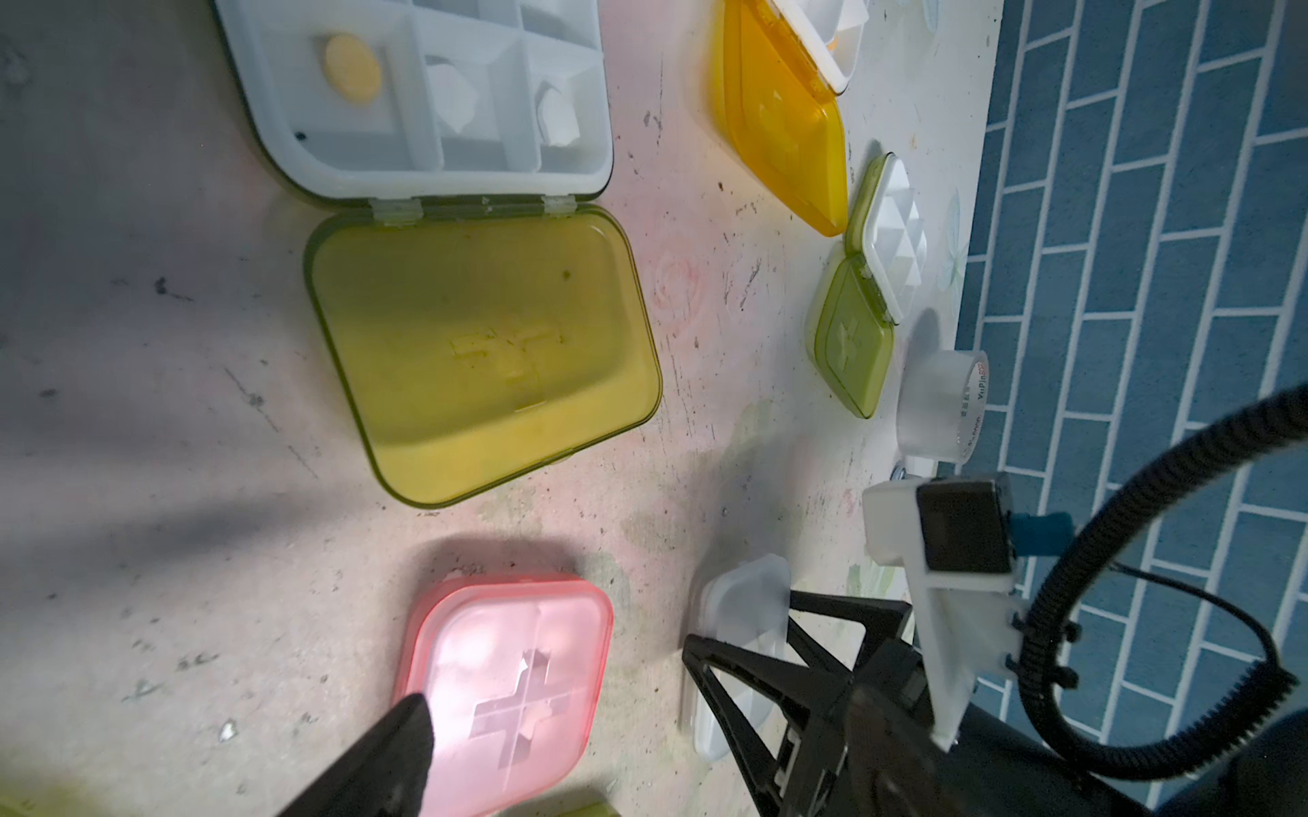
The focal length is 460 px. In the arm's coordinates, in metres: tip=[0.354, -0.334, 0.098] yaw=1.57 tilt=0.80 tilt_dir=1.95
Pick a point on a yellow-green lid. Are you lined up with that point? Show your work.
Yellow-green lid: pixel (480, 353)
Going straight down, the gripper lands at: (484, 574)
Offset right in the picture ~ 0.006 m
Offset up in the picture ~ 0.064 m
Picture right, in the arm's axes = (cos(yaw), sin(yaw)) = (cos(1.57), sin(1.57)) = (0.001, 1.000)
Picture up, in the arm's axes = (-sin(yaw), cos(yaw)) = (-1.000, 0.001)
Move = offset right * picture right + offset up * picture up = 0.006 * (0.001, 1.000) + 0.064 * (-1.000, 0.001) = (-0.064, 0.006) m
New position = tip + move = (0.354, -0.334) + (-0.064, 0.006) = (0.290, -0.328) m
Length of the move = sqrt((-0.064)**2 + 0.006**2) = 0.064 m
Lined up (within 0.02 m)? 0.064 >= 0.02, so no
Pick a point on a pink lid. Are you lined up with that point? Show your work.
Pink lid: pixel (505, 687)
Going straight down, the gripper lands at: (484, 574)
Offset right in the picture ~ 0.001 m
Offset up in the picture ~ -0.034 m
Picture right, in the arm's axes = (cos(yaw), sin(yaw)) = (cos(1.57), sin(1.57)) = (0.001, 1.000)
Picture up, in the arm's axes = (-sin(yaw), cos(yaw)) = (-1.000, 0.001)
Move = offset right * picture right + offset up * picture up = 0.001 * (0.001, 1.000) + (-0.034) * (-1.000, 0.001) = (0.034, 0.001) m
New position = tip + move = (0.354, -0.334) + (0.034, 0.001) = (0.388, -0.333) m
Length of the move = sqrt(0.034**2 + 0.001**2) = 0.034 m
Lined up (within 0.02 m)? 0.034 >= 0.02, so no
